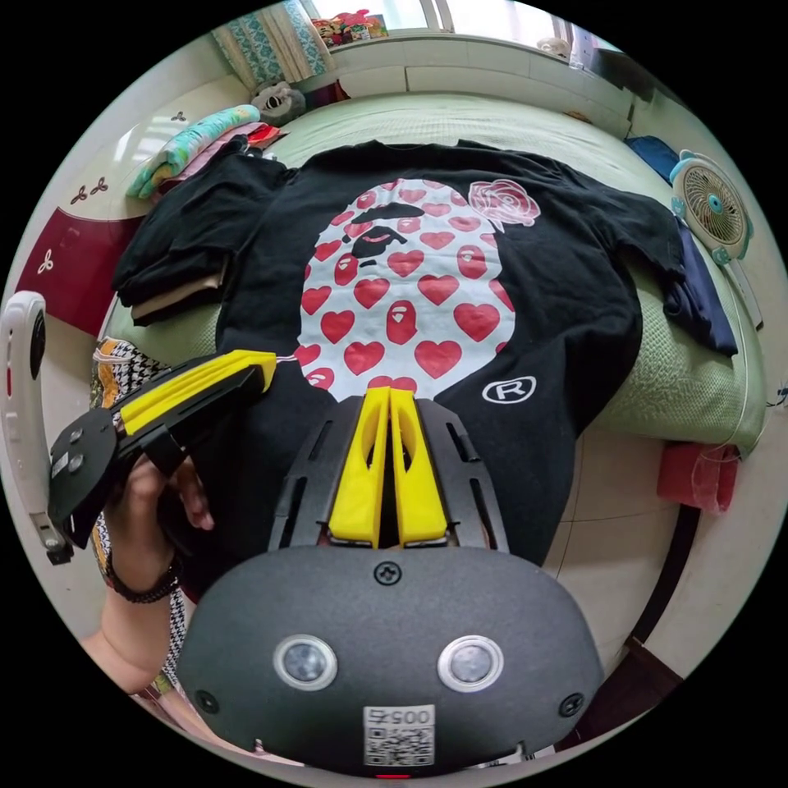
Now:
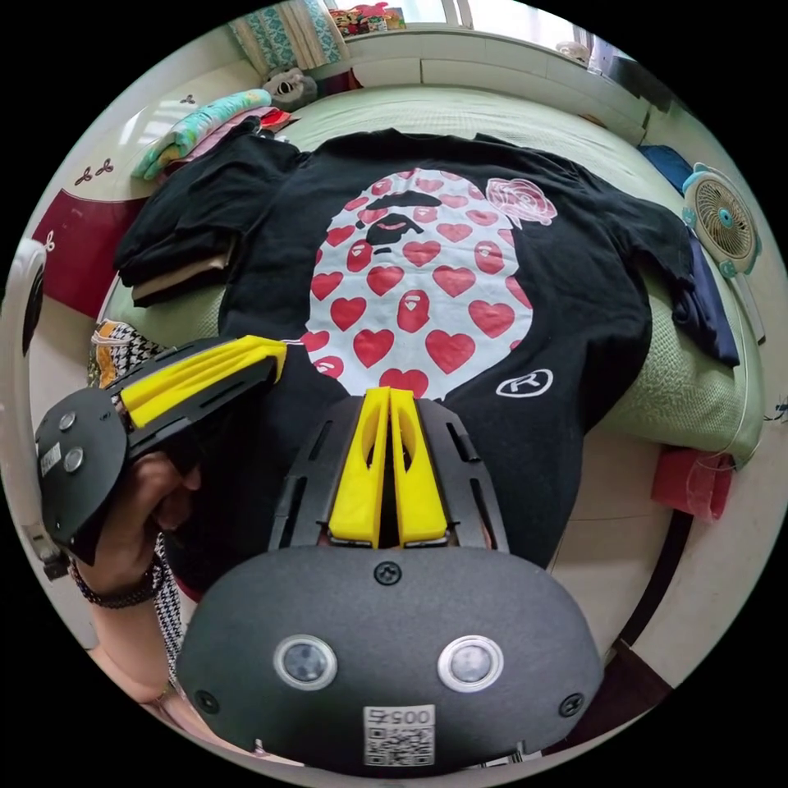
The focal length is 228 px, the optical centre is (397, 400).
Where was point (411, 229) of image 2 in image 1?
[395, 240]
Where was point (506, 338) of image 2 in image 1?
[492, 341]
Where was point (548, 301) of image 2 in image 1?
[532, 302]
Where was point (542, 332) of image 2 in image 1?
[525, 335]
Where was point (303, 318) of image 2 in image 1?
[295, 332]
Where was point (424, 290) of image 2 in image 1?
[410, 300]
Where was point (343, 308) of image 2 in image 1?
[333, 321]
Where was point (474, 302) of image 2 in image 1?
[458, 306]
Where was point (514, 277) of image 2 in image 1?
[497, 280]
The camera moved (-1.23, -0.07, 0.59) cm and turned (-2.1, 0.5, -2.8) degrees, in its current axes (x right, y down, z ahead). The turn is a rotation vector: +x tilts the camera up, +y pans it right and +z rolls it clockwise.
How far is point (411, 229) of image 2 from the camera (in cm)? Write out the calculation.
In image 1: (395, 240)
Lens distortion: too large to triangulate
Depth by eye ≈ 25.1 cm
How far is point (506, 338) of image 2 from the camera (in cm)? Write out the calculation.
In image 1: (492, 341)
Lens distortion: too large to triangulate
Depth by eye ≈ 21.6 cm
